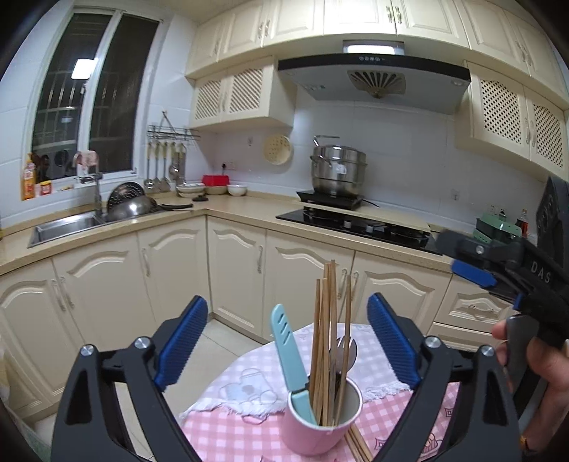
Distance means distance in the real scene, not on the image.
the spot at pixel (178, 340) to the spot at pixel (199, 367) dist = 121.8 cm.
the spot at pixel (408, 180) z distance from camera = 113.9 cm.
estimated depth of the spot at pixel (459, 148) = 91.3 cm.
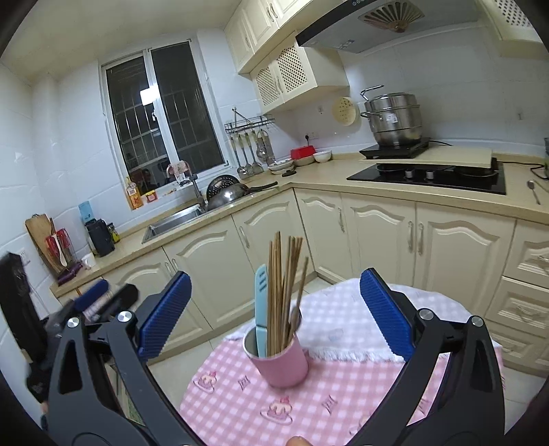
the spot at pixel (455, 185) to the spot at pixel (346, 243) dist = 67.7 cm.
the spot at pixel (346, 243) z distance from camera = 112.1 cm.
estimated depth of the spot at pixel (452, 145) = 81.7 cm.
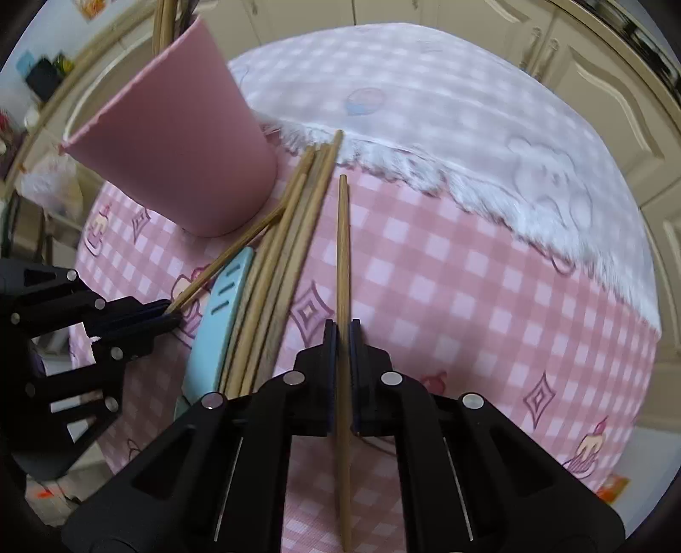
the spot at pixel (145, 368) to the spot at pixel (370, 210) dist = 18.6 cm.
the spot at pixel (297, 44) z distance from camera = 19.7 cm.
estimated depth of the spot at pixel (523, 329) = 11.8 cm.
